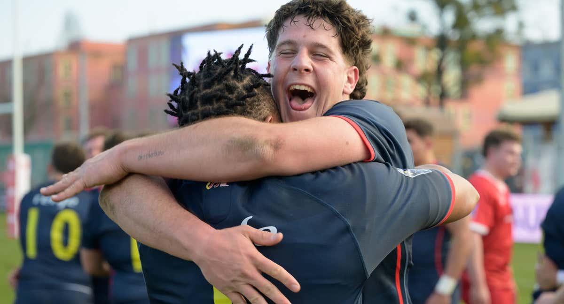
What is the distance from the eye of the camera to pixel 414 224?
2.02 metres

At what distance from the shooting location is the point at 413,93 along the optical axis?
40375 mm

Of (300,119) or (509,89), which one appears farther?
(509,89)

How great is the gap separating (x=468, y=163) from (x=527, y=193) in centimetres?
597

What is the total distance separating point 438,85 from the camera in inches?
1150

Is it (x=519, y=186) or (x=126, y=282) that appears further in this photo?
(x=519, y=186)

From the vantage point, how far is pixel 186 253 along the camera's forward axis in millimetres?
1901

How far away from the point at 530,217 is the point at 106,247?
468 inches

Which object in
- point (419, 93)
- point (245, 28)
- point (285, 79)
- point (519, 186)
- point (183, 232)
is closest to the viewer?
point (183, 232)

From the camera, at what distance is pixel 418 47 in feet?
97.7

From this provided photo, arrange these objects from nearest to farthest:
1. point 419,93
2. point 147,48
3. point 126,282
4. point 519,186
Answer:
point 126,282
point 519,186
point 419,93
point 147,48

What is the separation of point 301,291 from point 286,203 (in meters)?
0.26

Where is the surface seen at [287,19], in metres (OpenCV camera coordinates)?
(0.02, -0.48, 2.39)

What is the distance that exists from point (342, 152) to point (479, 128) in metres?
54.1

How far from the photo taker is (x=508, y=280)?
5.96 meters

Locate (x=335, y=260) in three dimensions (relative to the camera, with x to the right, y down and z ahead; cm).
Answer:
(15, 31, 189)

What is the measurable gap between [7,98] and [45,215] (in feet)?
133

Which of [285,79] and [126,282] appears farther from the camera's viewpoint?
[126,282]

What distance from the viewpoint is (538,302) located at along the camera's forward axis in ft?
12.9

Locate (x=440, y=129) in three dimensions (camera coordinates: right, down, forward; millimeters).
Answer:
(5167, -742, 21484)

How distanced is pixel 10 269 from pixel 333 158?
13348mm

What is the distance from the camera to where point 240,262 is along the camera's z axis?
1.84 metres

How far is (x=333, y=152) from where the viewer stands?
1.90m
